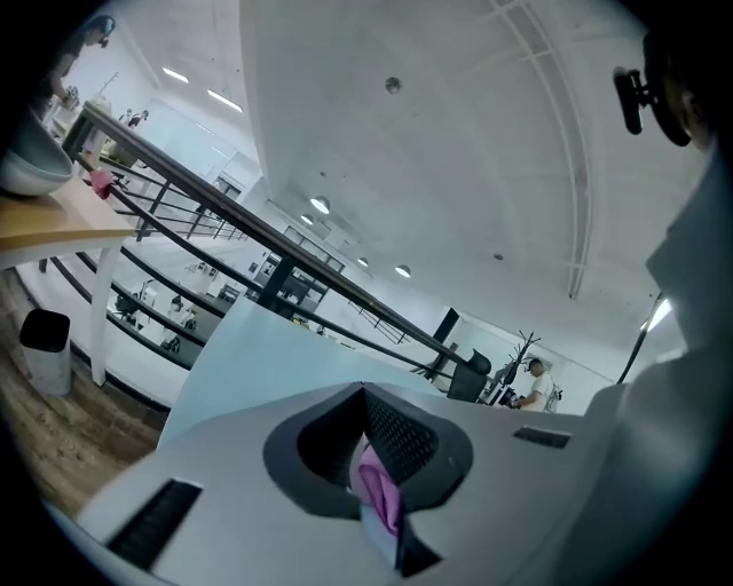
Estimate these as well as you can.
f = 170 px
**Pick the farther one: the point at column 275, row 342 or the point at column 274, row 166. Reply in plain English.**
The point at column 274, row 166 is farther.

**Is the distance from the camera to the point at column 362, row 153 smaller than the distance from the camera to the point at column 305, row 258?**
no

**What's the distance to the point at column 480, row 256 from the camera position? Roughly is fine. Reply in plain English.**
Looks like 3.4 meters.

